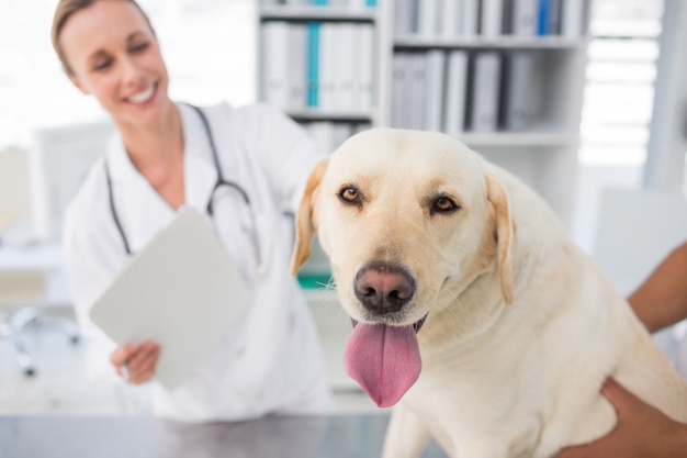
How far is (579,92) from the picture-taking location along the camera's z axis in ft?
7.84

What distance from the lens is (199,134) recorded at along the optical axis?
1.25 metres

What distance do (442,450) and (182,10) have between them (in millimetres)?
2843

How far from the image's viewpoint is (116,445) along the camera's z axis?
3.36 feet

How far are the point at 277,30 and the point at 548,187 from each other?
1391mm

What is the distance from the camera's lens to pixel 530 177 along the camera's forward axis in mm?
2797

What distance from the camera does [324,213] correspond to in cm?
73

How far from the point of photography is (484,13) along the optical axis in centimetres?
231

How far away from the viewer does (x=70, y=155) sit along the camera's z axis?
6.77 feet

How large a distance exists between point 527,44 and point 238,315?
178 cm

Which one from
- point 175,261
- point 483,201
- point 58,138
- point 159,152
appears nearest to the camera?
point 483,201

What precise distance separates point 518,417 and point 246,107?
908mm

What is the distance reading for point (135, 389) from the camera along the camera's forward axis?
8.50 ft

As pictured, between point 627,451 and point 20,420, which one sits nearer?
point 627,451

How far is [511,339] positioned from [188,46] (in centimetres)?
293

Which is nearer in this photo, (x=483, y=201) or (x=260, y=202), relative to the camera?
(x=483, y=201)

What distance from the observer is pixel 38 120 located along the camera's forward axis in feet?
10.6

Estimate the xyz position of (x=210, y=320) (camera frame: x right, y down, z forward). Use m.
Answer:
(-0.26, 0.18, 1.13)

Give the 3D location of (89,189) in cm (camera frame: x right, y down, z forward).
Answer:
(-53, -8, 121)

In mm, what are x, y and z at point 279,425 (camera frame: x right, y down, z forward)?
(-123, 377, 1102)

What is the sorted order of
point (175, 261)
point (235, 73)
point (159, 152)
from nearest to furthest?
point (175, 261) → point (159, 152) → point (235, 73)

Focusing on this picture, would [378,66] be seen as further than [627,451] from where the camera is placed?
Yes

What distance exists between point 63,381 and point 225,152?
81.7 inches
